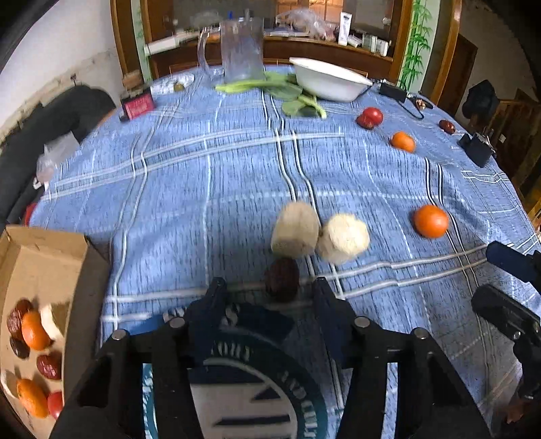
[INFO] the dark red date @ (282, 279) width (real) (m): 0.02
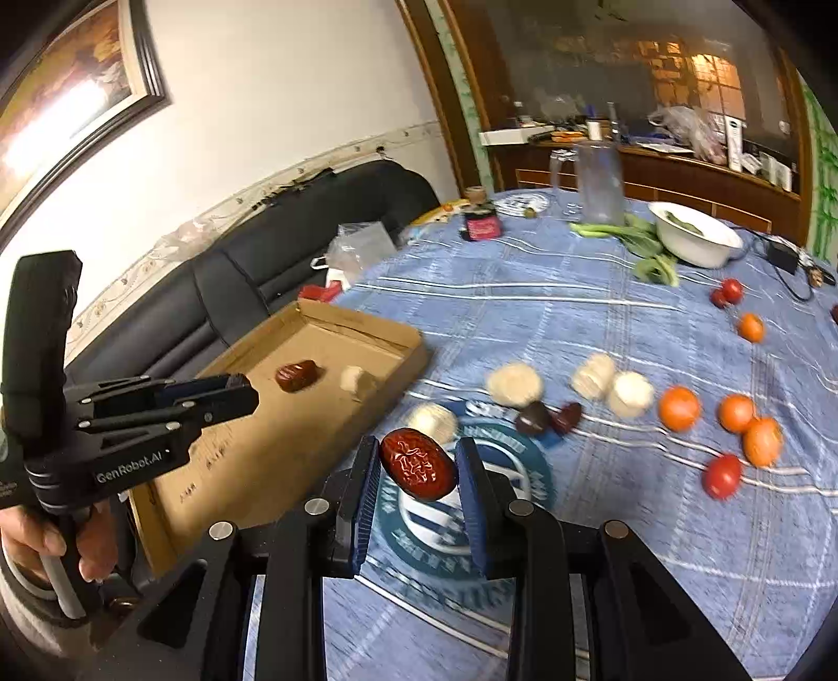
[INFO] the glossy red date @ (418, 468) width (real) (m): 0.02
